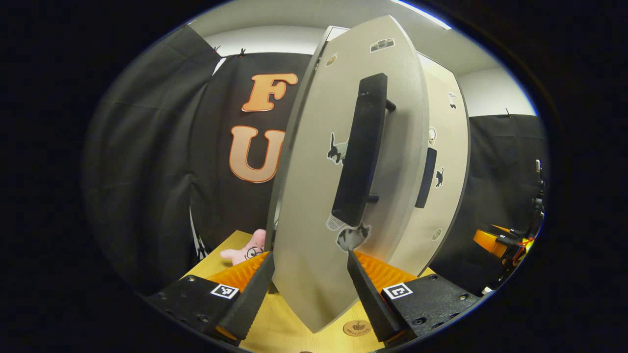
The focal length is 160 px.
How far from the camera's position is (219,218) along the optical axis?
0.68 metres

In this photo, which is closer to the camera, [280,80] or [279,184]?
[279,184]

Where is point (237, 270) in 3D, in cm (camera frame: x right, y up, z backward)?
(-5.8, -8.0, -9.1)

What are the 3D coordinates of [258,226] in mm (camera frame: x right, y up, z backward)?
(-262, -257, -687)

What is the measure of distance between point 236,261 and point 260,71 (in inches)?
39.27

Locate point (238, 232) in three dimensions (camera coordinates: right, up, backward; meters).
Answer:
(-0.366, -0.298, -0.670)

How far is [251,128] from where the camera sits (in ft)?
2.06

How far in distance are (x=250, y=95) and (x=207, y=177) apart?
0.50m

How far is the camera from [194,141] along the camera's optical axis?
1.873 feet

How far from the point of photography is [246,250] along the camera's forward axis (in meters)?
0.36

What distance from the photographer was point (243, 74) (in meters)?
0.64

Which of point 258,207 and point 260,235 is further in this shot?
point 258,207

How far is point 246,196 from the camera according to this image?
66.6cm

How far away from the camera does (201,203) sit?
625mm

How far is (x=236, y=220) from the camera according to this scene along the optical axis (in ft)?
2.24

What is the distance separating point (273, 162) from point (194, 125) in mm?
471

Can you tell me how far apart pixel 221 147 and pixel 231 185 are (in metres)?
0.21

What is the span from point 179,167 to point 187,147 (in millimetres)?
115

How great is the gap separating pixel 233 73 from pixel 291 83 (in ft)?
1.27

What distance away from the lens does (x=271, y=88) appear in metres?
0.64

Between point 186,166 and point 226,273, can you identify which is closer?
point 226,273

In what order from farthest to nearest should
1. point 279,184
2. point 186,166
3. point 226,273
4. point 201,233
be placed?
1. point 201,233
2. point 186,166
3. point 279,184
4. point 226,273

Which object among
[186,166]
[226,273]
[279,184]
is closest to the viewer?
[226,273]
